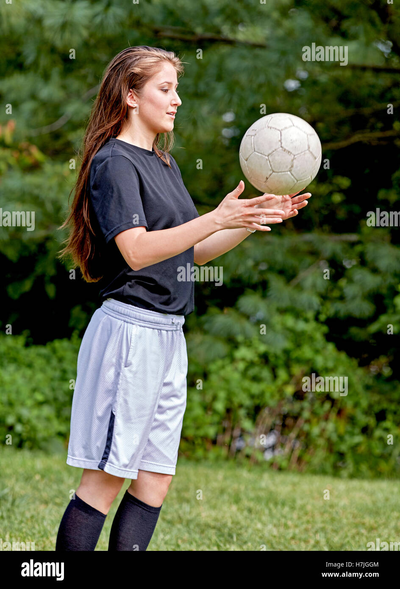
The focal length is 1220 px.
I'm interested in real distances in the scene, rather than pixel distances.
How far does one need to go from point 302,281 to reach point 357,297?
63 centimetres

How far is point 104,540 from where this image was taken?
19.4 ft

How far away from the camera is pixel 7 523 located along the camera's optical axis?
611 centimetres

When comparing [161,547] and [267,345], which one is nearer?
[161,547]

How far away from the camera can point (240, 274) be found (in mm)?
9922

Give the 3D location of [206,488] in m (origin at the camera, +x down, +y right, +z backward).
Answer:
(1.35, 0.05, -8.48)

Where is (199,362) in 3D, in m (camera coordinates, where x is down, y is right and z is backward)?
(0.55, -0.01, -9.94)

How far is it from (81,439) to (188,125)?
252 inches

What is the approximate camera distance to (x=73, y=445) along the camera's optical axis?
3750mm

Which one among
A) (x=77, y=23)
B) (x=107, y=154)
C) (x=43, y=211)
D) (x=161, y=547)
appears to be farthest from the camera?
(x=43, y=211)

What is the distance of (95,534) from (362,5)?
20.5 ft

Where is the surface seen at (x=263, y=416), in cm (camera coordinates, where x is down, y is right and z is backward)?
(112, 58, -1126)

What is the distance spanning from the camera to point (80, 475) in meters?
8.78

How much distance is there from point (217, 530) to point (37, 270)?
564 centimetres

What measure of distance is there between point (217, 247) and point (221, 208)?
0.87 m

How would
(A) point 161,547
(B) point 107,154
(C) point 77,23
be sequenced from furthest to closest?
(C) point 77,23, (A) point 161,547, (B) point 107,154

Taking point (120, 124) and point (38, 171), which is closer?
point (120, 124)

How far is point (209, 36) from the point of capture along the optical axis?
32.9 feet

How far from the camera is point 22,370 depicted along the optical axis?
11391 mm

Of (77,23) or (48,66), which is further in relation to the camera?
(48,66)

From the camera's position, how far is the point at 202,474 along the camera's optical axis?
31.0ft

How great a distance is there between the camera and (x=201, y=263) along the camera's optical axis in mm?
4750

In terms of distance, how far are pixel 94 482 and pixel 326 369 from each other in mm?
7590
